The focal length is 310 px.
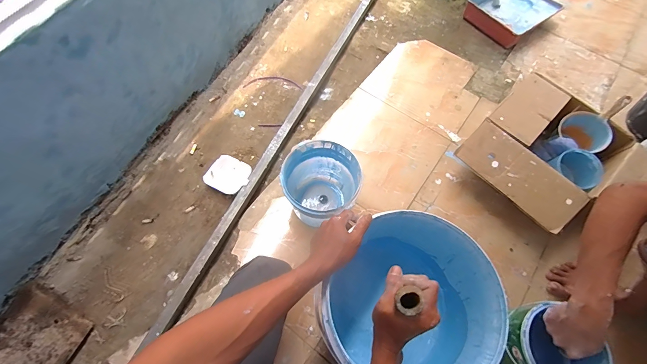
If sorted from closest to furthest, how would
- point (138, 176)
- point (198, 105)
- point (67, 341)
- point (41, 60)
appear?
point (41, 60)
point (67, 341)
point (138, 176)
point (198, 105)

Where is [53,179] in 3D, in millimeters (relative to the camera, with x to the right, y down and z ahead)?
(-682, -6, 773)

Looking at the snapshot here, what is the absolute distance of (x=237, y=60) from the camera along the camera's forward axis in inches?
49.01

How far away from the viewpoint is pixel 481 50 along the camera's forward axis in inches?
51.10

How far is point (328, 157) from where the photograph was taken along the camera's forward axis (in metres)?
0.877

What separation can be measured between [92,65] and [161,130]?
32.9cm

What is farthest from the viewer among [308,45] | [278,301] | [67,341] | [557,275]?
[308,45]

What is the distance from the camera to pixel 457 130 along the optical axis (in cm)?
110.9

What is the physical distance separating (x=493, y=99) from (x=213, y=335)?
4.049 ft

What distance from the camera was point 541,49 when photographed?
51.69 inches

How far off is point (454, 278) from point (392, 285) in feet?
1.015

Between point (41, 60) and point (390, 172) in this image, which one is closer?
point (41, 60)

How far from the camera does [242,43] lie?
1.258m

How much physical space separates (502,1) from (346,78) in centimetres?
84.2

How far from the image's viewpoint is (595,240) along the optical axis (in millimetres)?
623

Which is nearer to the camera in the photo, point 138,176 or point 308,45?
point 138,176

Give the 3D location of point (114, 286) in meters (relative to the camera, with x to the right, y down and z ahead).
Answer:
(-0.576, 0.289, 0.842)

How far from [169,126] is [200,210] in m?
0.350

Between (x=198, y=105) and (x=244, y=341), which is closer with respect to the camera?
(x=244, y=341)

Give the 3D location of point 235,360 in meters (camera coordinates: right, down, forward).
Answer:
(-0.107, 0.216, 0.371)

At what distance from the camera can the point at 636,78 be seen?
4.152 feet

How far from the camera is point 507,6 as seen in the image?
138.4 centimetres

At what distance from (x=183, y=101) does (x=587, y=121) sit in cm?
133.1
